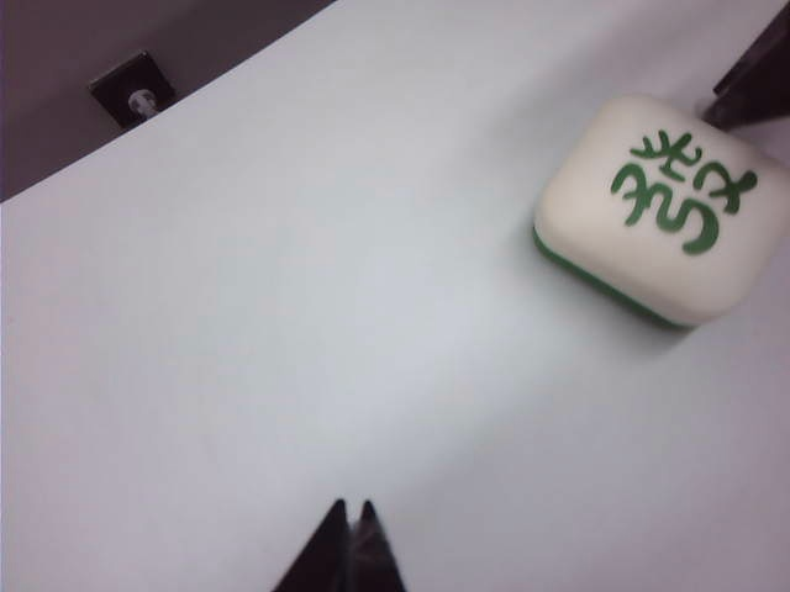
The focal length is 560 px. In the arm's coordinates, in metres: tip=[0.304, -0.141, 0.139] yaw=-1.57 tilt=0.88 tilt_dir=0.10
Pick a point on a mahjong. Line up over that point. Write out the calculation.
Mahjong: at (661, 210)
Spot straight below the gripper: (431, 516)
Gap right in the image ≈ 0.104 m
Gap up in the image ≈ 0.127 m
Image right, in the arm's axes = (cos(yaw), sin(yaw)) = (cos(-1.57), sin(-1.57)) = (0.001, -1.000)
Image up, in the arm's axes = (-sin(yaw), cos(yaw)) = (1.000, 0.001)
Move = gap right × image right + gap up × image up = 0.104 × (0.001, -1.000) + 0.127 × (1.000, 0.001) = (0.127, -0.104) m
New position = tip + move = (0.304, -0.141) + (0.127, -0.104) = (0.431, -0.245) m
Distance to move = √(0.127² + (-0.104)²) = 0.164 m
Lined up before moving (within 0.02 m)? 0.164 ≥ 0.02, so no
